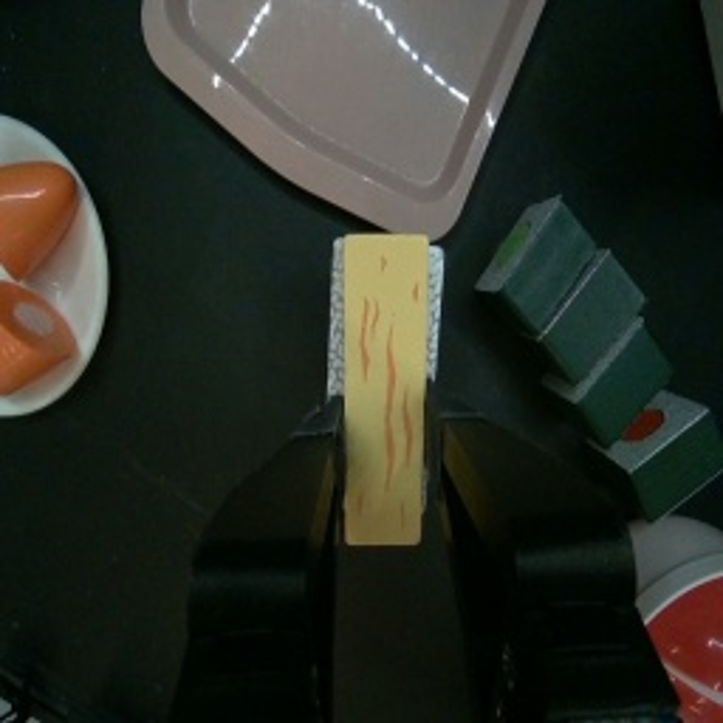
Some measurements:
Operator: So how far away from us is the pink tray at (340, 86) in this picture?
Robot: About 18.2 centimetres
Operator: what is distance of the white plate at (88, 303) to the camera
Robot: About 18.0 centimetres
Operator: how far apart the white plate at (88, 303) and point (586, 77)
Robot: About 21.7 centimetres
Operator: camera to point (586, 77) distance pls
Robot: About 18.4 centimetres
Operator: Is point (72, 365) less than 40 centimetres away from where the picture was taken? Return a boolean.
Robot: True
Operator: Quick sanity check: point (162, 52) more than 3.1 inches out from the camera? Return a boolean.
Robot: True
